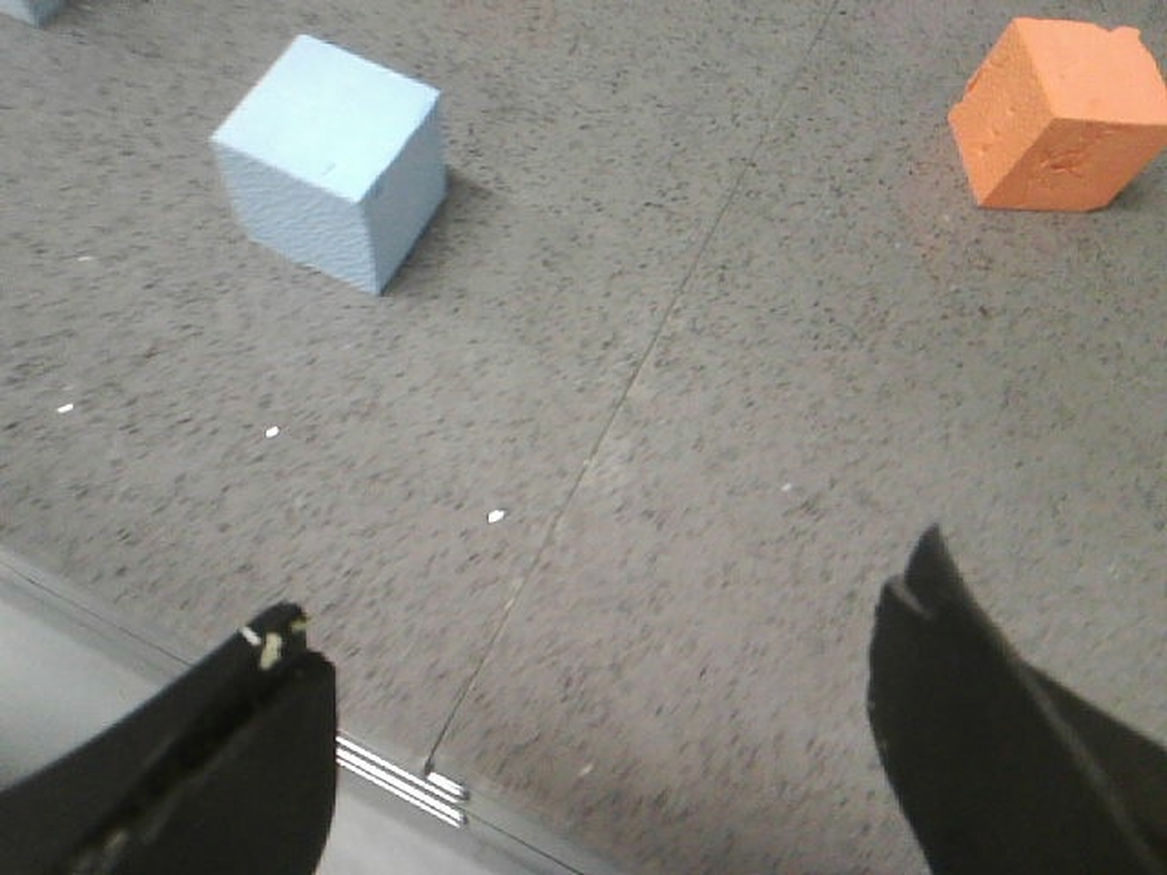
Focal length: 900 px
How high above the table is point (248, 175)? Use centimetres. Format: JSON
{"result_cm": 4.8}
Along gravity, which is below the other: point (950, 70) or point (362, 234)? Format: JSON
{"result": "point (950, 70)"}
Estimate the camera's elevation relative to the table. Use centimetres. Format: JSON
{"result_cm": 31.2}
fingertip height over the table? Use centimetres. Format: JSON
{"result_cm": 19.5}
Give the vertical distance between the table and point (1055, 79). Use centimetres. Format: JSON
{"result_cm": 5.9}
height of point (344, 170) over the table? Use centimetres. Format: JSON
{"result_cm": 6.1}
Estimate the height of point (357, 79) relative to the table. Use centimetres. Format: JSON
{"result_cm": 6.2}
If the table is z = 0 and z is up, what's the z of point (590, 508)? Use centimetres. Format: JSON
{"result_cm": 0.0}
